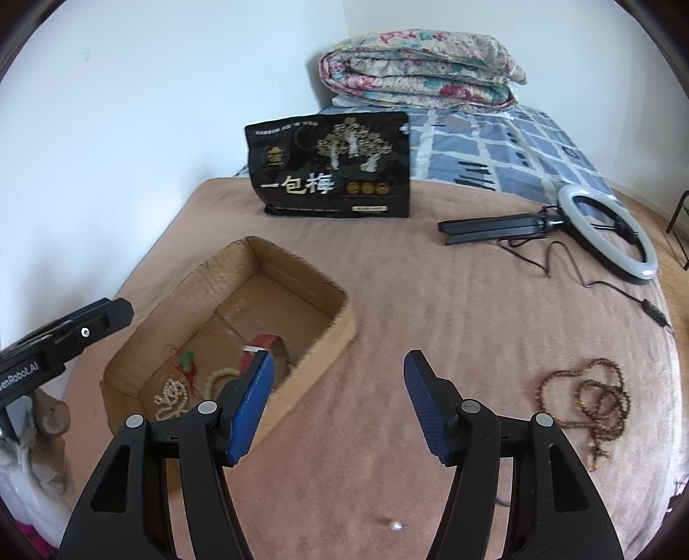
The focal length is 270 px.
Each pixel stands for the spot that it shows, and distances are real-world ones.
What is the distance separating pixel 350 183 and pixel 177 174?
1.310 ft

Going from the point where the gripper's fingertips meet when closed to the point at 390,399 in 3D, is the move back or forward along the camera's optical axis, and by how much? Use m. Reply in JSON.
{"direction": "forward", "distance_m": 0.086}

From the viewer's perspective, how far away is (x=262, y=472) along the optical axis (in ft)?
0.611

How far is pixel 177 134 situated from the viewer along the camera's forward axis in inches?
16.67

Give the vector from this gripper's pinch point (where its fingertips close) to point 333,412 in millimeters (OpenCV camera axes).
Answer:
(-5, 75, 86)

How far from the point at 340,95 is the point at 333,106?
0.104 meters

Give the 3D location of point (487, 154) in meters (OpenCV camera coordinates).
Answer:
(0.351, -0.310, 0.498)

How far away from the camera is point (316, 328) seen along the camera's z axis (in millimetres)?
269

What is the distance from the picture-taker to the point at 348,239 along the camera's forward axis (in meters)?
0.353

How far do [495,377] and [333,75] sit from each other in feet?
3.355

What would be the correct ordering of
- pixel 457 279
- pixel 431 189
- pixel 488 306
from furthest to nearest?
pixel 431 189 > pixel 457 279 > pixel 488 306

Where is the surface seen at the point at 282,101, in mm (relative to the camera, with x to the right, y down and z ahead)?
(-181, -598, 694)

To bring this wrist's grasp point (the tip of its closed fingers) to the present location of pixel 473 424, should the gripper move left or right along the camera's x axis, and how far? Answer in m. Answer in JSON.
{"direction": "right", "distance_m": 0.038}

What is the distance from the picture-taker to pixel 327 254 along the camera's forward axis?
0.340 metres

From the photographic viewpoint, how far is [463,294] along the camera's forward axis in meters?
0.270

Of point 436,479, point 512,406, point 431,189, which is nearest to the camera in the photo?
point 436,479

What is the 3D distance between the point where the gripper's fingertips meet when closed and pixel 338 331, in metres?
0.086

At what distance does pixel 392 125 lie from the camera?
0.278 metres

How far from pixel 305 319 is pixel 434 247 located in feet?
0.599

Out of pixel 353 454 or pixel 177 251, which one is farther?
pixel 177 251

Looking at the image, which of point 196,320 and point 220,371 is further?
point 196,320

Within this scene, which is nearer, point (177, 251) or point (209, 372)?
point (209, 372)

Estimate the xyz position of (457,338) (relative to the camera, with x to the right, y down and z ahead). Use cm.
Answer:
(11.7, 5.1, 24.0)

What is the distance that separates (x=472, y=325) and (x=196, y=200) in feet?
1.838

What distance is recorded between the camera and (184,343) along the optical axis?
0.918 ft

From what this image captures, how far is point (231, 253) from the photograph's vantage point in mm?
294

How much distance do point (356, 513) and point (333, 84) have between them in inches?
43.56
